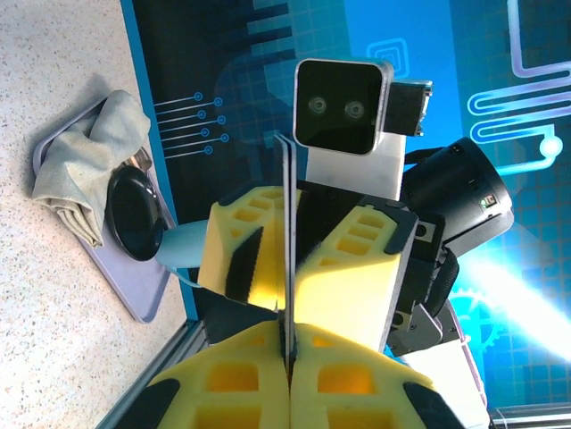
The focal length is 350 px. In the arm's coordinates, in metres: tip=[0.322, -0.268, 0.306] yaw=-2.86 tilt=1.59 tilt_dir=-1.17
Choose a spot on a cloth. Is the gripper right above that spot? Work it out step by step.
Cloth: at (84, 155)
Spot straight below the gripper: left of the image
Gap right in the image ≈ -0.038 m (measured in the arm's xy plane; from this camera angle, the point appears right of the landing spot)
Gap up in the image ≈ 0.329 m
Image right, in the arm's axes = (cos(yaw), sin(yaw)) = (cos(-2.86), sin(-2.86)) = (-0.961, -0.278)
Image up, in the arm's axes = (-sin(yaw), cos(yaw)) = (0.278, -0.961)
Move = gap right × image right + gap up × image up = -0.038 × (-0.961, -0.278) + 0.329 × (0.278, -0.961) = (0.128, -0.306) m
Target = tip + move = (0.322, -0.268) + (0.128, -0.306) = (0.450, -0.574) m
Length of the move = √(0.128² + (-0.306)²) = 0.332 m
Lined up (within 0.02 m)? 0.332 ≥ 0.02, so no
